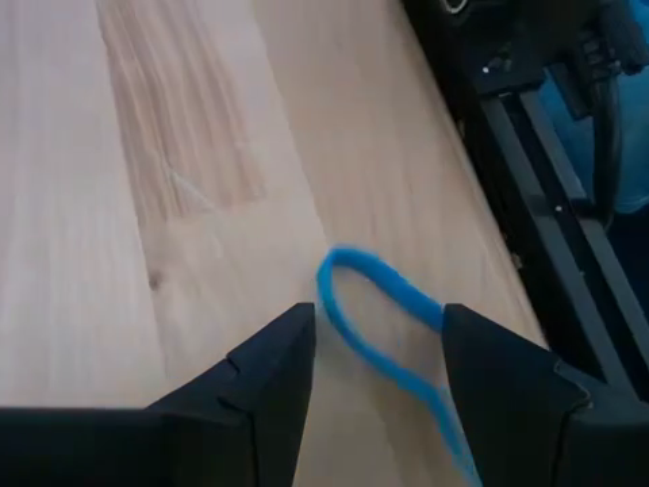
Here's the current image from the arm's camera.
(1) At what distance from the camera does the surface at (602, 233) appear? In mm, please. Reply in plain English.
Solution: 125 millimetres.
(2) What's the depth of the surface at (510, 344) in this frame? In mm, please. Reply in plain English.
Solution: Around 80 millimetres.
(3) Estimate the true distance between the surface at (510, 344) and the surface at (229, 267). In mm, please. Reply in plain English.
Solution: Somewhere around 71 millimetres.
(4) The surface at (484, 99) — depth? In mm, please. Reply in plain English.
Solution: 131 millimetres from the camera.
(5) For the surface at (418, 23) and the surface at (229, 267), whose distance to the camera is larger? Reply in plain English.
Solution: Probably the surface at (418, 23).
(6) Can you estimate how far the surface at (484, 99) is from the surface at (505, 92)? In mm, please. Reply in plain English.
Solution: Just about 7 millimetres.
(7) Work out how far the surface at (505, 92) is from the camera's viewpoint. In mm, please. Reply in plain English.
Solution: The camera is 132 millimetres from the surface at (505, 92).
(8) Between the surface at (425, 322) and the surface at (418, 23), what's the distance? In mm, please. Reply in plain English.
Solution: Around 97 millimetres, point to point.
